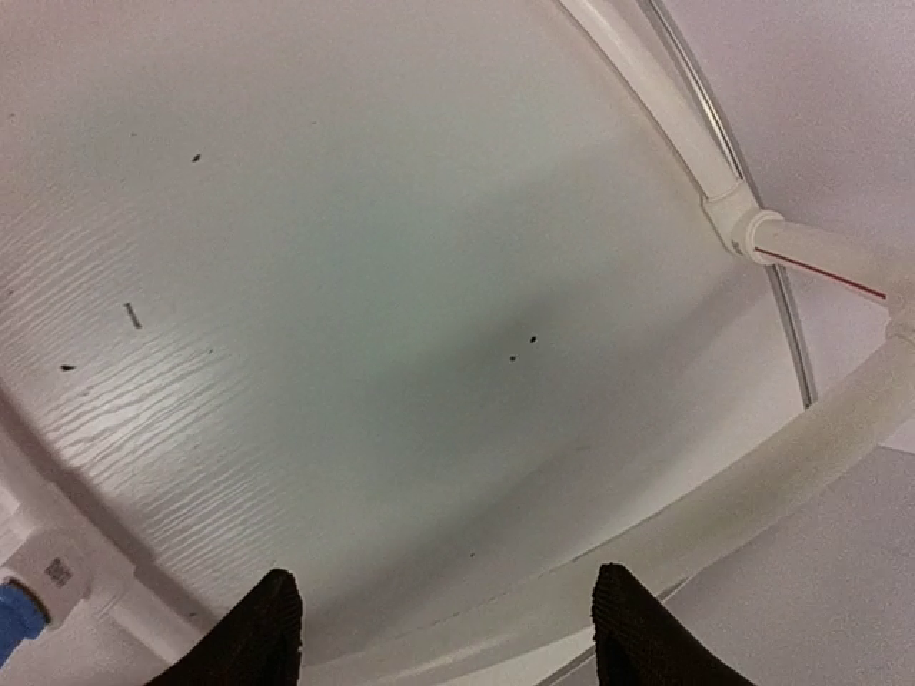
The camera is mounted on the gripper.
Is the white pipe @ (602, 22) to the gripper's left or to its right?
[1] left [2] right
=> [2]
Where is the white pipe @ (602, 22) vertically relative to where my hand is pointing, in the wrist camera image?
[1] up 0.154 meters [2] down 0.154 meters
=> [1]
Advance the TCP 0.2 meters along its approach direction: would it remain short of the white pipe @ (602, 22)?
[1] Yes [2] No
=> [1]
